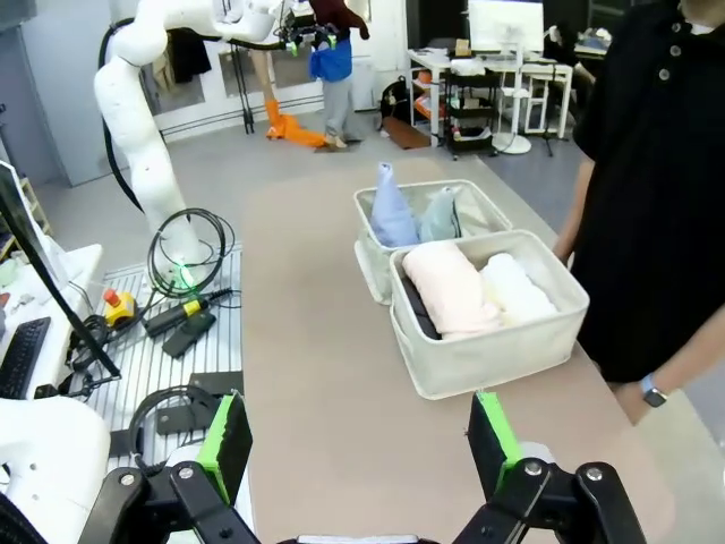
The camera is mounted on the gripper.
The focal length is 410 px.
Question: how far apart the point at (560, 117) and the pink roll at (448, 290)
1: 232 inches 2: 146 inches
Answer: 2: 146 inches

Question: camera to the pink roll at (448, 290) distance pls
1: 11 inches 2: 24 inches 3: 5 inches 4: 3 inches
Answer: 2: 24 inches

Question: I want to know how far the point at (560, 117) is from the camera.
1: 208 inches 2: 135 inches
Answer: 2: 135 inches

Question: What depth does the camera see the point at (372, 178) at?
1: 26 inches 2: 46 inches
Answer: 2: 46 inches

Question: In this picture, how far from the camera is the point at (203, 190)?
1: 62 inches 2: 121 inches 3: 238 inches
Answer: 2: 121 inches

